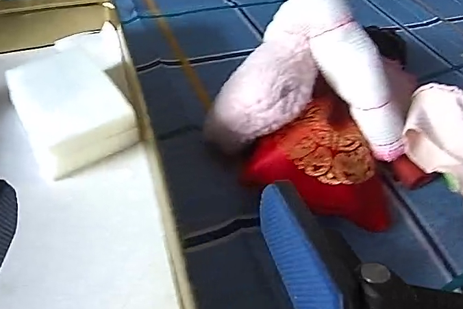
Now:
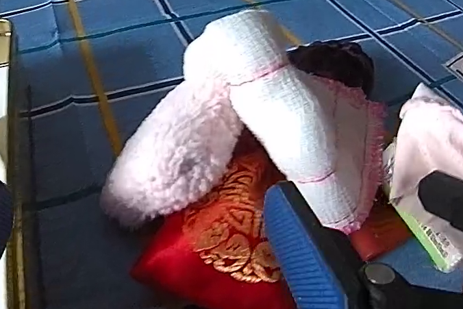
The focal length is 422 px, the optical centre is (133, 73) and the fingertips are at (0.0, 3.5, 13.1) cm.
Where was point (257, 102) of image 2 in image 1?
[334, 45]
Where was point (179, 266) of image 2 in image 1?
[278, 170]
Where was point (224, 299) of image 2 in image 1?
[315, 197]
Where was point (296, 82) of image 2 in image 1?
[363, 32]
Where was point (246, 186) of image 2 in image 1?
[322, 116]
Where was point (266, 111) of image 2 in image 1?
[341, 53]
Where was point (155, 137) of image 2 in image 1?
[258, 71]
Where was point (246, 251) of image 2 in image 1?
[328, 159]
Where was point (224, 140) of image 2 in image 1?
[308, 77]
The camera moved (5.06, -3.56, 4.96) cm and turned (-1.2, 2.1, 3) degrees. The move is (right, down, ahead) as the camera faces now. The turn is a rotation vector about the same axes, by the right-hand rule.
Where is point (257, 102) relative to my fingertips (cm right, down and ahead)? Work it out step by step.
Same point in image 1: (334, 45)
Lens distortion: too large to triangulate
Depth by eye ≈ 15.1 cm
Right of the camera ≈ 4.6 cm
Down from the camera ≈ 1.1 cm
From the fingertips = (right, down, depth) - fingertips = (4.6, 1.1, 15.1) - (0.0, 3.5, 13.1) = (4.6, -2.4, 2.0) cm
Between the fingers? no
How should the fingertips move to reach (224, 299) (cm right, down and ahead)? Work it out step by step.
Same point in image 1: (315, 197)
Lens distortion: too large to triangulate
Depth by eye ≈ 14.5 cm
Right of the camera ≈ 3.6 cm
Down from the camera ≈ 8.8 cm
From the fingertips = (right, down, depth) - fingertips = (3.6, 8.8, 14.5) - (0.0, 3.5, 13.1) = (3.6, 5.3, 1.4) cm
Between the fingers? no
